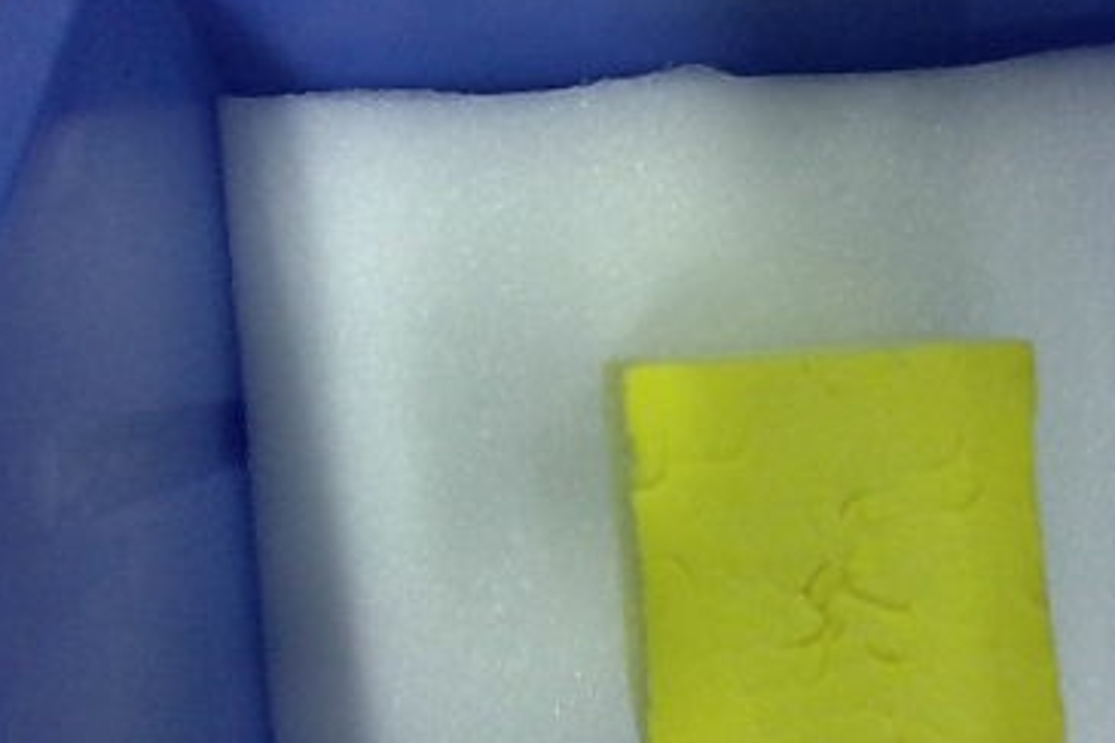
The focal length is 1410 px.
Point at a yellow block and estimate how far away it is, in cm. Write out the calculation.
Position in the image: (844, 616)
Edge pixels: (640, 580), (1040, 552)
Size in pixels = √((1040 - 640)² + (580 - 552)²) = 401 px
Actual size ≈ 5.7 cm
Depth = focal length · actual size / size in pixels = 1410 · 5.7 / 401 = 20.0 cm
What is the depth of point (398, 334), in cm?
25.4
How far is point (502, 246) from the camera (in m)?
0.256
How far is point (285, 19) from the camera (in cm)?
23.7
